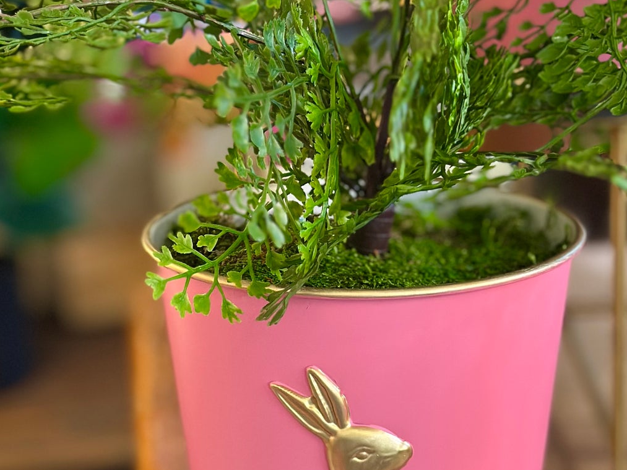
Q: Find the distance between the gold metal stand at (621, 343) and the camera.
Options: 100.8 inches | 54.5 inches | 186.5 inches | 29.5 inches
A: 29.5 inches
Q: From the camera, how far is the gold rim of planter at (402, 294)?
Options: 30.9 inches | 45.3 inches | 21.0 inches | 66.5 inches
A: 21.0 inches
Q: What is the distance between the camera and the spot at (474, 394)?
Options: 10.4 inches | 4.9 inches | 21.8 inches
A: 21.8 inches
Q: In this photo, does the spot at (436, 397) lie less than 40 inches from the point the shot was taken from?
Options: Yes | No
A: Yes
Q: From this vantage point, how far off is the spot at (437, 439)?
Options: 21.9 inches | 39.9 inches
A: 21.9 inches
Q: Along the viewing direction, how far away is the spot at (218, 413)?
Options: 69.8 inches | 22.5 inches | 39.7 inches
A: 22.5 inches
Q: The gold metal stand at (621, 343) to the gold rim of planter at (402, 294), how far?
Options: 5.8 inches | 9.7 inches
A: 9.7 inches
